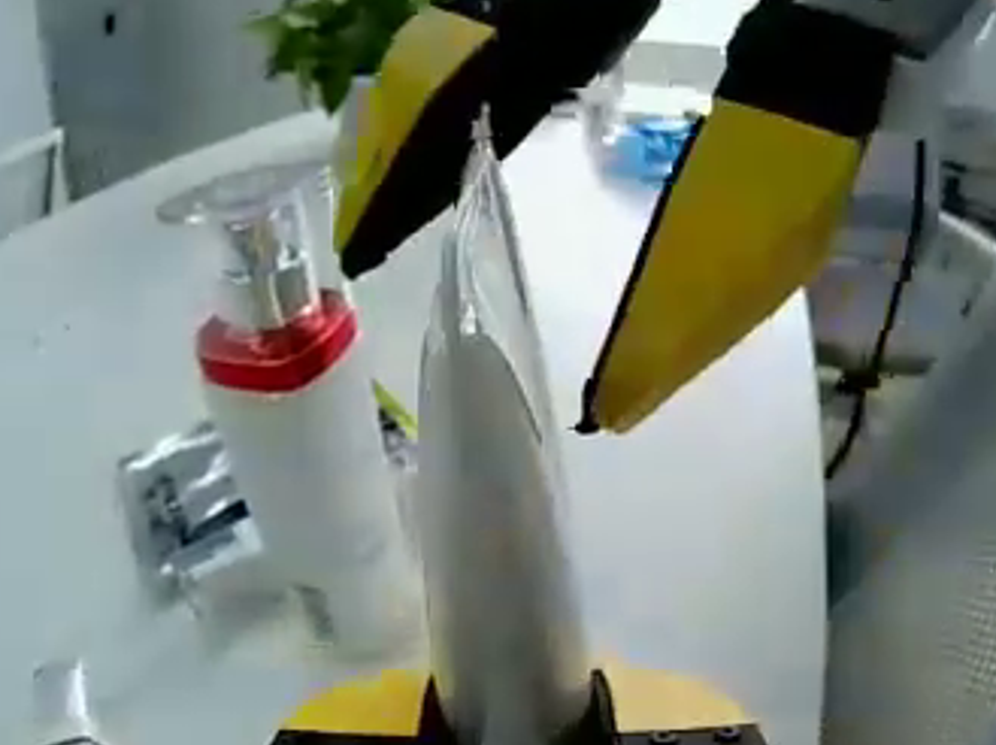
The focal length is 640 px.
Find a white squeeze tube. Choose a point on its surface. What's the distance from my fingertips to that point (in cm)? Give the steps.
Where the fingertips would meet: at (483, 645), depth ≈ 12.4 cm
White squeeze tube: at (501, 582), depth ≈ 7.5 cm
Ahead = object depth − fingertip depth = 7.5 − 12.4 = -4.9 cm
Right of the fingertips ≈ 0.3 cm
Down from the fingertips ≈ -2.8 cm
Straight-line distance = √(ahead² + right² + down²) = √((-4.9)² + 0.3² + (-2.8)²) = 5.7 cm
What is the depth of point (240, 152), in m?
1.064
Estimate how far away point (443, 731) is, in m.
0.088
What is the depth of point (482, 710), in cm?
8.4
